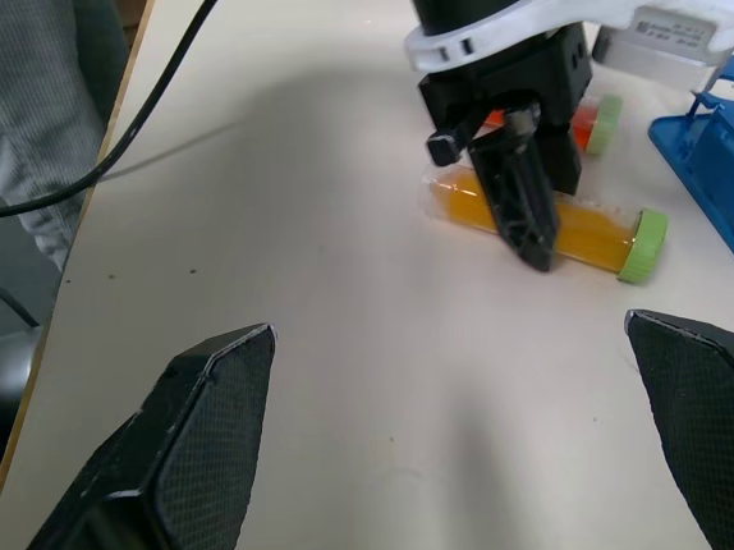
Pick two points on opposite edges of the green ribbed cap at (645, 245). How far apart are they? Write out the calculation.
True size: about 3.4 cm
Opposite edges: (632, 283), (658, 212)
Size in pixels = sqrt((658 - 632)^2 + (283 - 212)^2) = 76 px
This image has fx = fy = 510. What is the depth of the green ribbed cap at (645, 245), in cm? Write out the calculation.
Distance from the camera = focal length * true size / size in pixels = 510 * 3.4 / 76 = 22.8 cm
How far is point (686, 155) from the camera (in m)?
0.293
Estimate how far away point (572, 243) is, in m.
0.232
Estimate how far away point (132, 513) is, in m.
0.055
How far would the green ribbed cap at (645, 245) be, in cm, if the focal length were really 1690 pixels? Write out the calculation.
Distance from the camera = focal length * true size / size in pixels = 1690 * 3.4 / 76 = 75.6 cm
